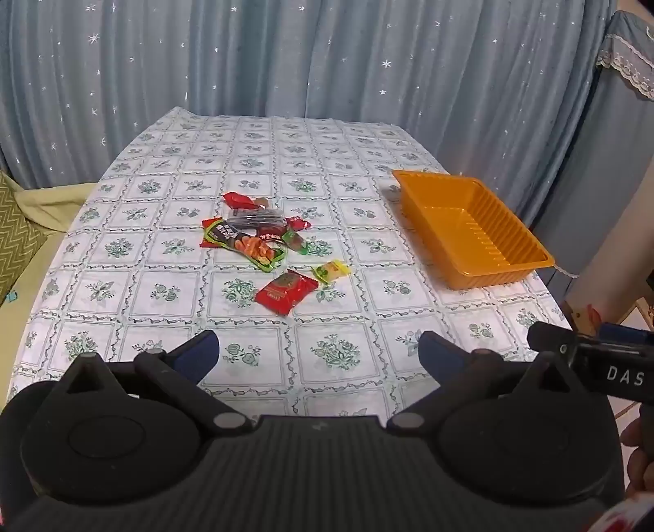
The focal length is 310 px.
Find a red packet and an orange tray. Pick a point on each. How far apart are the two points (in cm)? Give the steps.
Red packet: at (291, 287), depth: about 35.1 cm
Orange tray: at (478, 242), depth: about 51.3 cm
Offset in the image plane: about 33.2 cm
Depth offset = 51.3 - 35.1 = 16.2 cm
Distance = sqrt(offset in the image plane^2 + depth offset^2) = sqrt(33.2^2 + 16.2^2) = 36.9 cm
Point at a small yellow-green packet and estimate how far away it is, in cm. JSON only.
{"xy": [332, 270], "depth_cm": 40.3}
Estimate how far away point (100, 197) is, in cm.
47.6
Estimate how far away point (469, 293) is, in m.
0.41
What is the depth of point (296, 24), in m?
0.69
